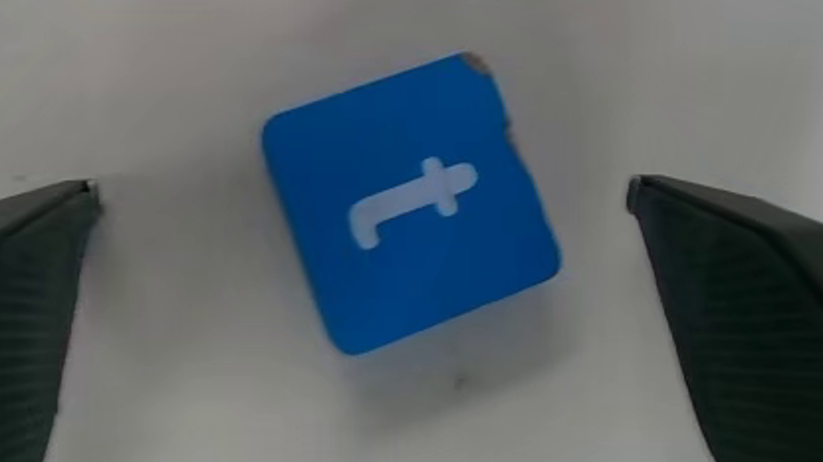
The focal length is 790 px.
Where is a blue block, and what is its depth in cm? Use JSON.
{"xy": [411, 201], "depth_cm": 9.2}
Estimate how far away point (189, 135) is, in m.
0.104
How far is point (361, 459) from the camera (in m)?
0.097
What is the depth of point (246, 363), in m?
0.098
